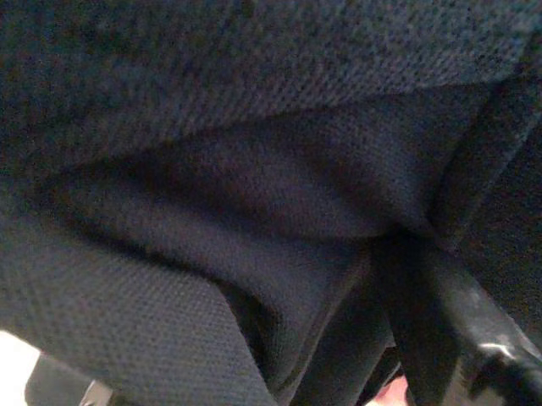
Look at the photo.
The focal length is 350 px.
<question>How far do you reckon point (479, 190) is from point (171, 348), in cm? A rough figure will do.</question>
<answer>6 cm.</answer>
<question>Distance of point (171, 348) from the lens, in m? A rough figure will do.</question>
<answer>0.05 m.</answer>
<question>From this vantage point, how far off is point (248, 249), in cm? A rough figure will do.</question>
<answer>6 cm.</answer>
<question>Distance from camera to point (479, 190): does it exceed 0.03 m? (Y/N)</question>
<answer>Y.</answer>
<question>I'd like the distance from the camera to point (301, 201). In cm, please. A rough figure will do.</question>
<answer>6 cm.</answer>
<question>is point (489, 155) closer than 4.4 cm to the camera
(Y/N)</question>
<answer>N.</answer>
